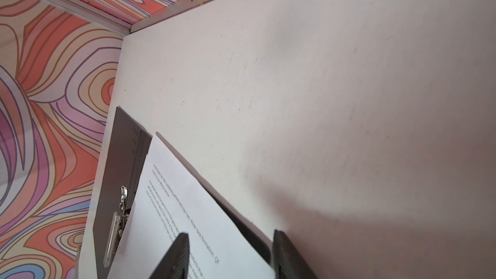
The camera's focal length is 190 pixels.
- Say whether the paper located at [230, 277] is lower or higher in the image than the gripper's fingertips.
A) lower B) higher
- A) lower
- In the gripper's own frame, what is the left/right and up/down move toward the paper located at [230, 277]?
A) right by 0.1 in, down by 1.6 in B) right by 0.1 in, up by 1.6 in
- A) right by 0.1 in, down by 1.6 in
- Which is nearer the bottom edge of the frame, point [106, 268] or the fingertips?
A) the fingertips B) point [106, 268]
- B) point [106, 268]
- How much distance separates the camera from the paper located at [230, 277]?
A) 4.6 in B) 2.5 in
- A) 4.6 in
